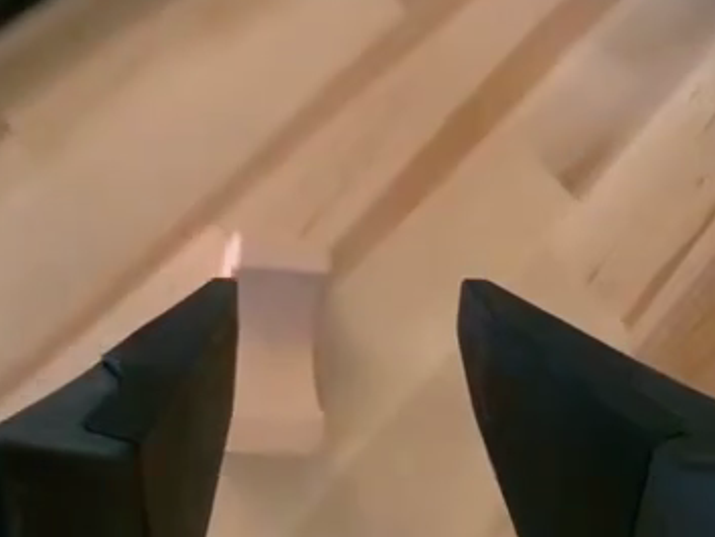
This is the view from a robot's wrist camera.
Tell me the distance between the camera and the tan block located at x=278, y=337. Answer in millimeters.
=> Approx. 207 mm.
The tan block located at x=278, y=337, relative to the gripper: left side or right side?
=> Left.
